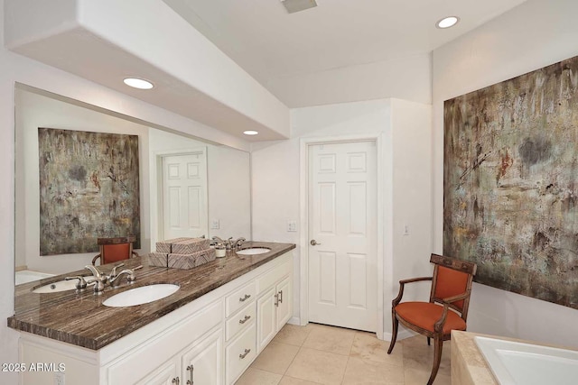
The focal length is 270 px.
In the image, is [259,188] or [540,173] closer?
[540,173]

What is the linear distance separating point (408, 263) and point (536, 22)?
225 centimetres

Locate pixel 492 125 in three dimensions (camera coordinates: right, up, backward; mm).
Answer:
(1726, 566, -2328)

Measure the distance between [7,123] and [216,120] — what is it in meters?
1.31

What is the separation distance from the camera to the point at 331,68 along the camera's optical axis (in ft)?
10.9

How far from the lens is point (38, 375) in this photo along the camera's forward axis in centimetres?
117

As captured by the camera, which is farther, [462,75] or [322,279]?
[322,279]

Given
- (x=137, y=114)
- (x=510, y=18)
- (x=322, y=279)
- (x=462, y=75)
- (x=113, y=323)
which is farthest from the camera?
(x=322, y=279)

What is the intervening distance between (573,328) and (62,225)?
3.23 m

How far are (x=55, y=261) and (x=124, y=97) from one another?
3.29ft

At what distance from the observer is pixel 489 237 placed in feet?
7.66

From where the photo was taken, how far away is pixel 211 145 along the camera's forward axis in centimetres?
266

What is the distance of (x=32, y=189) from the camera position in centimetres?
133

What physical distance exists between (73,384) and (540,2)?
3.61 metres

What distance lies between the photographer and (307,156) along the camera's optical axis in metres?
3.14

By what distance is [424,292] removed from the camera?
114 inches

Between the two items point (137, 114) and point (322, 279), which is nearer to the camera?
point (137, 114)

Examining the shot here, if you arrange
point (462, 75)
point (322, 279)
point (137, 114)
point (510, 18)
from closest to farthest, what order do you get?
point (137, 114)
point (510, 18)
point (462, 75)
point (322, 279)

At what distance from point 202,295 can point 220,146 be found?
1.59 meters

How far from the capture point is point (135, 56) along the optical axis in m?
1.22

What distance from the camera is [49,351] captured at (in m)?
1.14

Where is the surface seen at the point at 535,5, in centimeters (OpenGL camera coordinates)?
(185, 140, -206)

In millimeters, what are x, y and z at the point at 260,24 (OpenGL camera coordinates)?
(-251, 1483, -2426)
